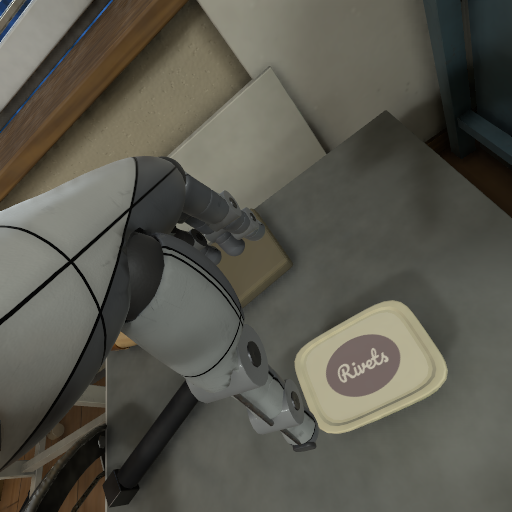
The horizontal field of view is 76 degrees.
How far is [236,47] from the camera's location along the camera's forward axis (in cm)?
57.4

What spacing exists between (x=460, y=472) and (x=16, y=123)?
3.153 ft

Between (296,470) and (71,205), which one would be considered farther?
(296,470)

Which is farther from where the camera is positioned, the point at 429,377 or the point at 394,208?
the point at 394,208

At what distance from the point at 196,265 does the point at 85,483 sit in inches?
55.91

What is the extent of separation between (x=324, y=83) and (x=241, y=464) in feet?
2.24

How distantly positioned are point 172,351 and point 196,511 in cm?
44.7

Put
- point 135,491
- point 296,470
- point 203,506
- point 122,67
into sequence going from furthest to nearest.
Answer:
point 122,67
point 135,491
point 203,506
point 296,470

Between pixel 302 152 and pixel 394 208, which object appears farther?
pixel 302 152

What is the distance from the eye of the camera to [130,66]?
22.85 inches

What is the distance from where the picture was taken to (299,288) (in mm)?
470

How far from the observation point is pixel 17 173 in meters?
0.61

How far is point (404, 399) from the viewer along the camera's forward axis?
0.950 feet

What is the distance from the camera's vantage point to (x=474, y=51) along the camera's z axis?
62.3cm

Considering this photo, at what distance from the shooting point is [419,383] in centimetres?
28.9

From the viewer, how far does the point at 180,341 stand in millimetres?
90

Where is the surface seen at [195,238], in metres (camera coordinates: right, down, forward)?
(-0.039, -0.011, 0.214)

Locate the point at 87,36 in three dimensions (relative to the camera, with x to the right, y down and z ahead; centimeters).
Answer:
(-34.4, -44.8, 67.0)

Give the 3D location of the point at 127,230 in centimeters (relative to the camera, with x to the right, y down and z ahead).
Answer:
(-3.3, -0.6, 8.3)

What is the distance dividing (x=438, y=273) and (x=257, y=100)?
0.47 metres

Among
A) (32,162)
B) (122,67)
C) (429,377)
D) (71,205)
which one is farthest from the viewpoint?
(32,162)

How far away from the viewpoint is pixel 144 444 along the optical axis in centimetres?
46.8

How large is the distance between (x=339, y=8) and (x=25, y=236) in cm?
69.5
